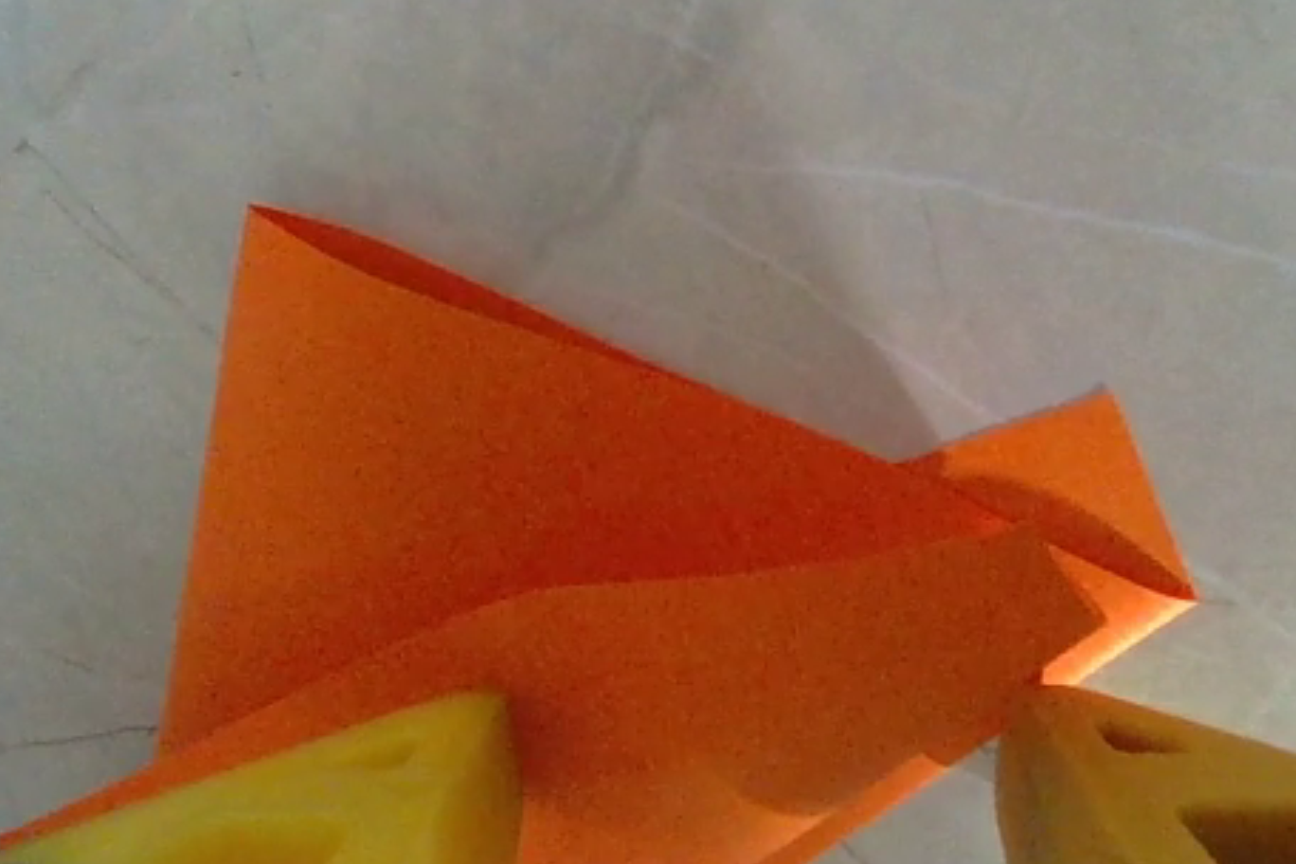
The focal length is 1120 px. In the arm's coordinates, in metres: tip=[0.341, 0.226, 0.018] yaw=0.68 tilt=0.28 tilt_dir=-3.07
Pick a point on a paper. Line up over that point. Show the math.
Paper: pixel (746, 626)
Going straight down, the gripper lands at: (755, 751)
Gap right in the image ≈ -0.001 m
Gap up in the image ≈ 0.012 m
Image right, in the arm's axes = (cos(yaw), sin(yaw)) = (cos(0.68), sin(0.68)) = (0.778, 0.629)
Image up, in the arm's axes = (-sin(yaw), cos(yaw)) = (-0.629, 0.778)
Move = gap right · image right + gap up · image up = -0.001 · (0.778, 0.629) + 0.012 · (-0.629, 0.778) = (-0.008, 0.009) m
Target = tip + move = (0.341, 0.226) + (-0.008, 0.009) = (0.333, 0.235) m
Length of the move = √((-0.008)² + 0.009²) = 0.012 m
Lined up already (within 0.02 m)? 0.012 < 0.02, so yes
